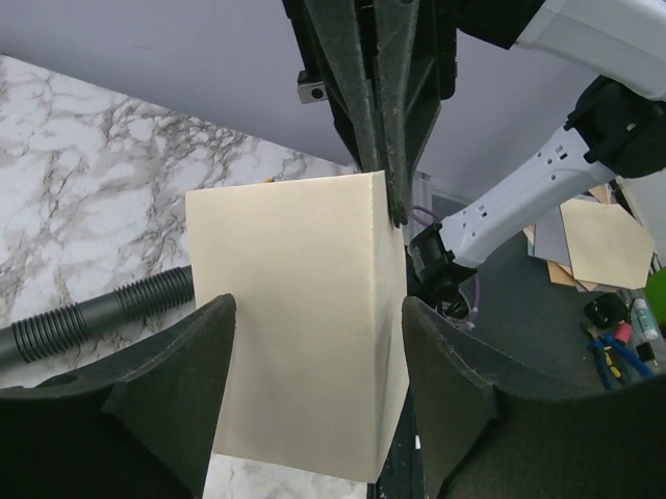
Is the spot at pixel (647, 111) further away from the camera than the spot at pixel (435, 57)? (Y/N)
Y
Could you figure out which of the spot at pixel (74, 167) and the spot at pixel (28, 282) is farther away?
the spot at pixel (74, 167)
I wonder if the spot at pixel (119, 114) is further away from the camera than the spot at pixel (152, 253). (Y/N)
Y
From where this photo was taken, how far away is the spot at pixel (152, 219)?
590 mm
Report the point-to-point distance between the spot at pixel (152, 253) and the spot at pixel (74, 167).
188 mm
